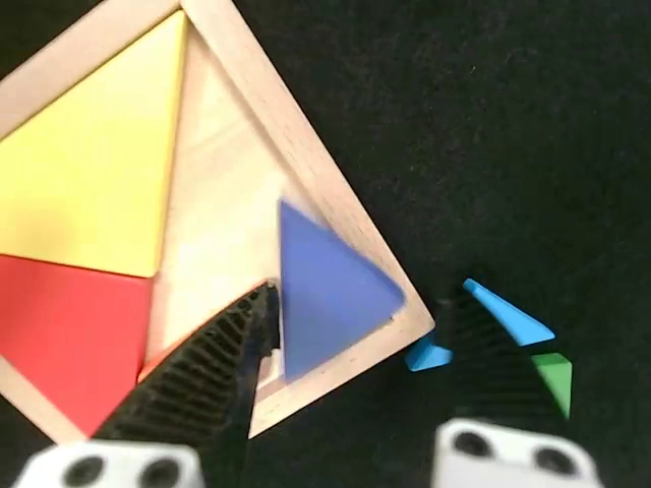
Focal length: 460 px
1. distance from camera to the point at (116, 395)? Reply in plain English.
The depth is 14.6 cm.
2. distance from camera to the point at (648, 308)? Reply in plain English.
The depth is 15.6 cm.
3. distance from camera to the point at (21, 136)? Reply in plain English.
The depth is 12.2 cm.
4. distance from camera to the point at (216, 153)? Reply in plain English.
The depth is 13.1 cm.
